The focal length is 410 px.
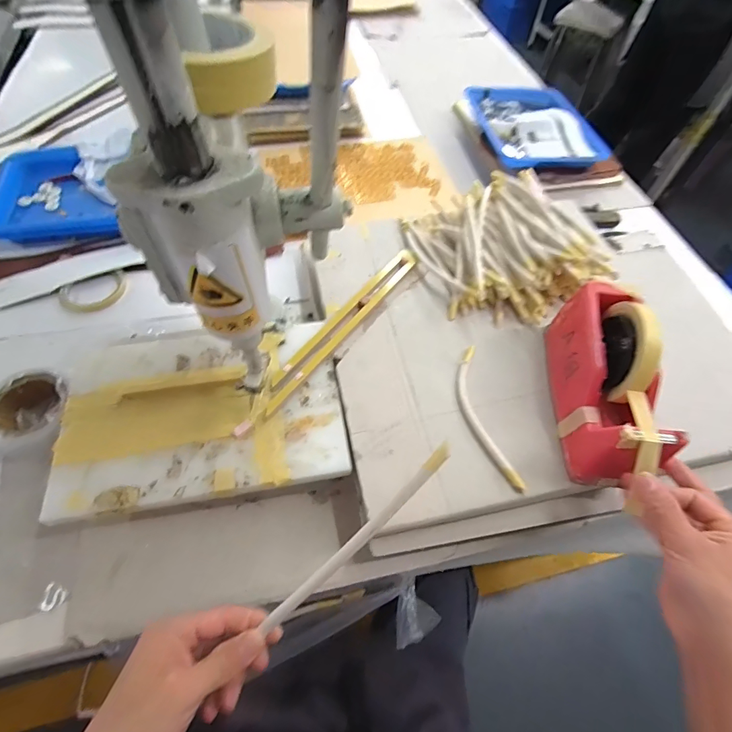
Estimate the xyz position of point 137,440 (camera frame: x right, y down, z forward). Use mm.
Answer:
(-243, 79, 435)

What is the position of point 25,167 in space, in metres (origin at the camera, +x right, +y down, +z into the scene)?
(-0.569, -0.331, 0.684)

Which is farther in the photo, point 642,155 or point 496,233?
point 642,155

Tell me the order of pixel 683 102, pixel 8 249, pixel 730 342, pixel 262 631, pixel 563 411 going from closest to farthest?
1. pixel 262 631
2. pixel 563 411
3. pixel 730 342
4. pixel 8 249
5. pixel 683 102

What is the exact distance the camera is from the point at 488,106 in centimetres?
82.8

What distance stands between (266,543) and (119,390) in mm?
233

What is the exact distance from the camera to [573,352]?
0.44 m

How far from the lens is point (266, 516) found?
1.511 ft

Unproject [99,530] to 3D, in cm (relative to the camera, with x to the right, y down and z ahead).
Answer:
(-28.0, 17.3, 43.0)

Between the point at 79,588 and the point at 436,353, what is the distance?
17.55 inches

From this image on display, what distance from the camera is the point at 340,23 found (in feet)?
0.58

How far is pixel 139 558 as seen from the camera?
16.60 inches

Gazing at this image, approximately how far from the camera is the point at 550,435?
0.45 metres

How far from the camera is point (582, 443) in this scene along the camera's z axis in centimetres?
41.1

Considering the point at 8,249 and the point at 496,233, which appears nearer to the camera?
the point at 496,233

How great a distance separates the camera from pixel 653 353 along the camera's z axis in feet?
1.21

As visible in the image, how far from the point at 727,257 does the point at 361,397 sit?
188.9cm

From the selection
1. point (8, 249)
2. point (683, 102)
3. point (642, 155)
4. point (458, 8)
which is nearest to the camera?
point (8, 249)

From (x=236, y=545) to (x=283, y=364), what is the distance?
0.21m

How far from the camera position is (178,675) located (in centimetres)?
27.0

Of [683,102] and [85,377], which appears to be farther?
[683,102]

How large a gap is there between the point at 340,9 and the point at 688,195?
233.2 centimetres

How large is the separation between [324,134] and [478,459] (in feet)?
1.09
